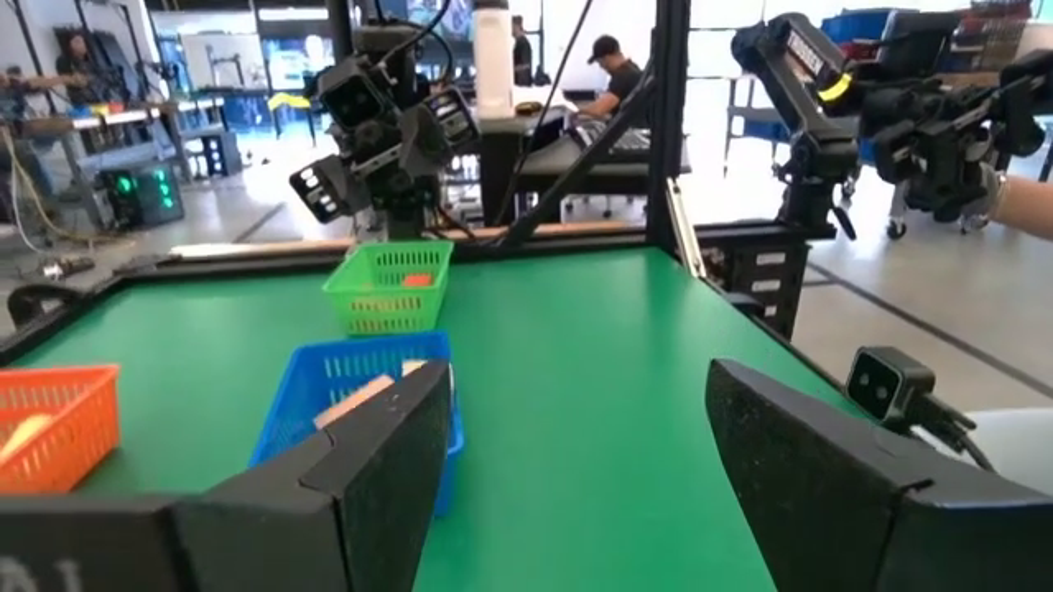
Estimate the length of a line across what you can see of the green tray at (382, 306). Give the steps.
Real size ~ 11.4 cm
Opposite edges: (325, 291), (446, 285)
Apparent size = sqrt((446 - 325)**2 + (291 - 285)**2) = 121 px
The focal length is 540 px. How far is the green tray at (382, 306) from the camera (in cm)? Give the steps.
Depth = focal length * real size / apparent size = 540 * 11.4 / 121 = 50.9 cm
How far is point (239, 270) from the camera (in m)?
0.694
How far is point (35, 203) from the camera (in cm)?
330.3
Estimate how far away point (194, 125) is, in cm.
442.9
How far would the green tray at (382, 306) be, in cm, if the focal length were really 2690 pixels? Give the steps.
Depth = focal length * real size / apparent size = 2690 * 11.4 / 121 = 253.4 cm
